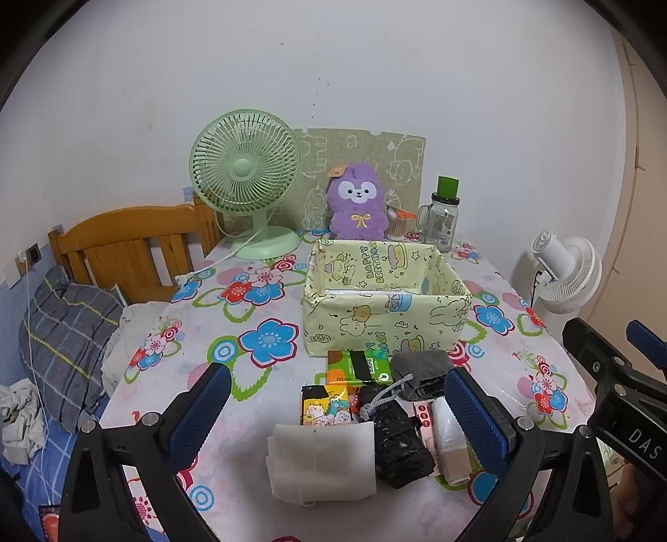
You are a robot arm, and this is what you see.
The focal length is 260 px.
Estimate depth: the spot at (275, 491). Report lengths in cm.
About 15.8 cm
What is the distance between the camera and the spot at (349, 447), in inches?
About 7.3 in
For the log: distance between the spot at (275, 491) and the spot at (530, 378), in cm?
About 35.0 cm
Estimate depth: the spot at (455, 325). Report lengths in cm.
About 29.1 cm
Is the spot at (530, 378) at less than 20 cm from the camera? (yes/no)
No
